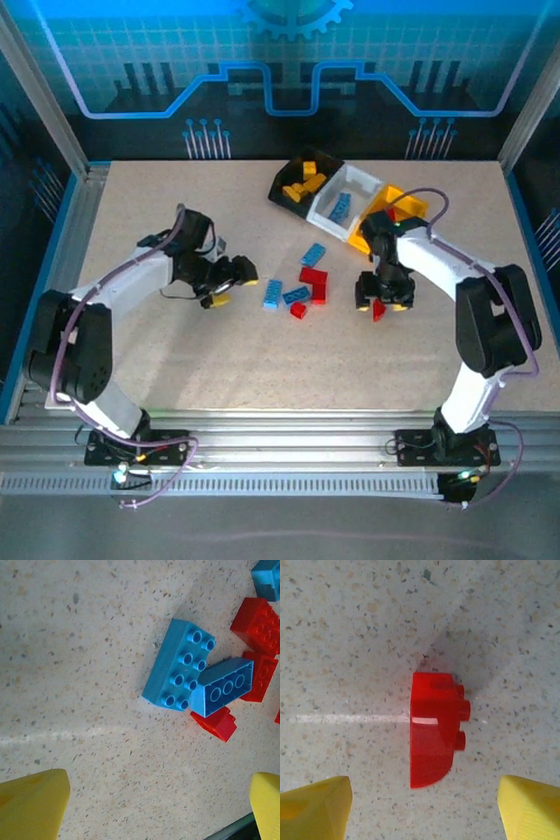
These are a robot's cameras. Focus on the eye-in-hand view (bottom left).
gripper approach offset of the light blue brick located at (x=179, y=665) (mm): 89
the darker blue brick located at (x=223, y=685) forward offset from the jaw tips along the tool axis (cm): 11.4
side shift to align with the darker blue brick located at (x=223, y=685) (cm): right 5.5
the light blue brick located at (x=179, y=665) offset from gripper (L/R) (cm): right 1.4
